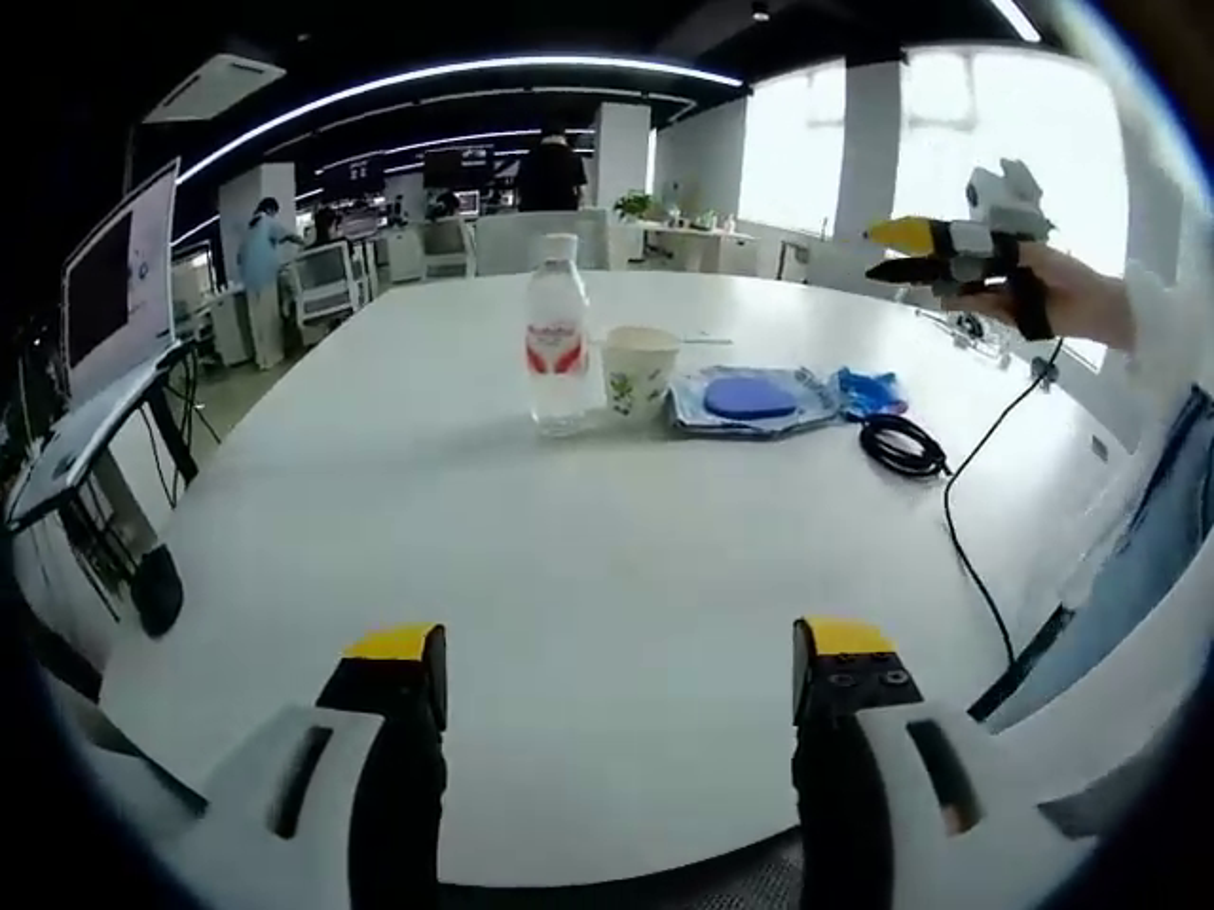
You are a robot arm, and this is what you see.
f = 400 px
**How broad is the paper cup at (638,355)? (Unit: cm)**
6.0 cm

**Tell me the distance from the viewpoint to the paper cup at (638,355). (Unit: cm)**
33.4 cm

